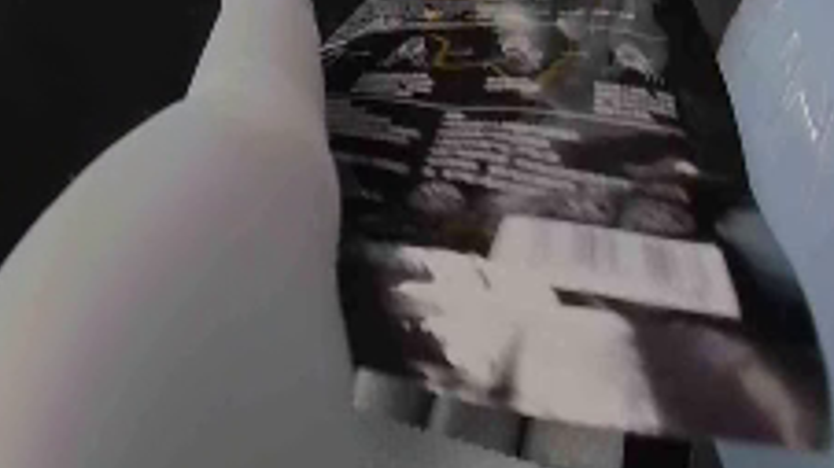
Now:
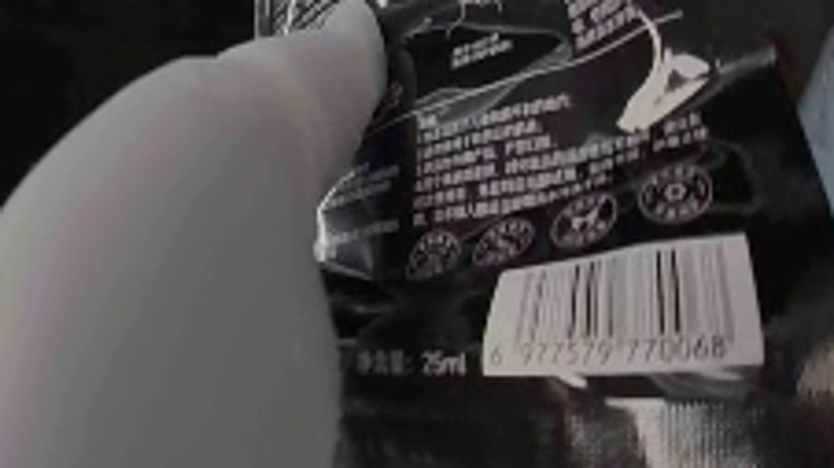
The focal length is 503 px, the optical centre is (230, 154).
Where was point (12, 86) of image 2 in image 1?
[141, 35]
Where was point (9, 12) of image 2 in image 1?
out of view
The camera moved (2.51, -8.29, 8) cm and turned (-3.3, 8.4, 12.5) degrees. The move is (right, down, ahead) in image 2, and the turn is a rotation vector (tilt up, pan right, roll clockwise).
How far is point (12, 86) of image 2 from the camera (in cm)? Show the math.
Same point in image 1: (141, 35)
Lens distortion: too large to triangulate
Depth by eye ≈ 77.6 cm
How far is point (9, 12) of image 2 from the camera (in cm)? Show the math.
Same point in image 1: out of view, so can't triangulate
Depth by eye ≈ 85.1 cm
